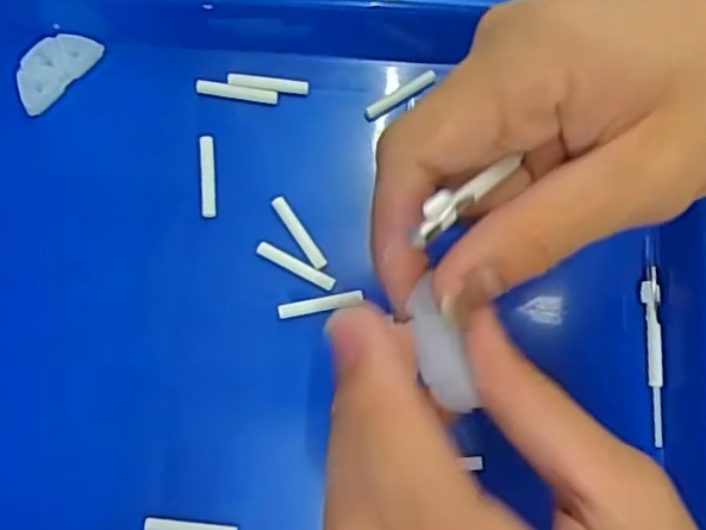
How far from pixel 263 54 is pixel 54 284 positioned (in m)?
0.128

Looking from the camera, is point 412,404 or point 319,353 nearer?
point 412,404

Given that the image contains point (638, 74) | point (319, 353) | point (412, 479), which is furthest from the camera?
point (319, 353)

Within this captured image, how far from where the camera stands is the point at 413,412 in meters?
0.138

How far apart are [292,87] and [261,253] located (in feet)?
0.237

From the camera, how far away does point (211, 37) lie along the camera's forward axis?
0.302 m

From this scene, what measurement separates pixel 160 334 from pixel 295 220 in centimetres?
7.1

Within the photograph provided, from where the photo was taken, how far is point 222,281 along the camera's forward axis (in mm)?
289

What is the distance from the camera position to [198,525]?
26.7 centimetres

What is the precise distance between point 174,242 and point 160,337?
0.039 meters

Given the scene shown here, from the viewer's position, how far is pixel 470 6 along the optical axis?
11.32 inches

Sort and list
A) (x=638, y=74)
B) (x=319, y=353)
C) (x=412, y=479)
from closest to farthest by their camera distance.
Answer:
(x=412, y=479), (x=638, y=74), (x=319, y=353)

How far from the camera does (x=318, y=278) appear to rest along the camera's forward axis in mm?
287

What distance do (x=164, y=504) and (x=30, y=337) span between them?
0.084 metres

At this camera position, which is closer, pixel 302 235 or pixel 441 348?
pixel 441 348

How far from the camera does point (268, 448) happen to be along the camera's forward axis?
10.83 inches

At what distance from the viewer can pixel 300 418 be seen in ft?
0.909

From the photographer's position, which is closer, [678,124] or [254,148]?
[678,124]

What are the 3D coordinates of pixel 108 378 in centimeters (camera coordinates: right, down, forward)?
(-9.6, 4.5, 28.4)

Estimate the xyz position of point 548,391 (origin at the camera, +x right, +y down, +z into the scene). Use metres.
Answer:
(0.050, 0.032, 0.184)

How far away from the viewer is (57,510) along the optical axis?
264 mm

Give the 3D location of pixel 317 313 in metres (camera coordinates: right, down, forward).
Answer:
(-0.014, 0.019, 0.283)

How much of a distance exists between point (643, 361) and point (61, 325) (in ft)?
0.757
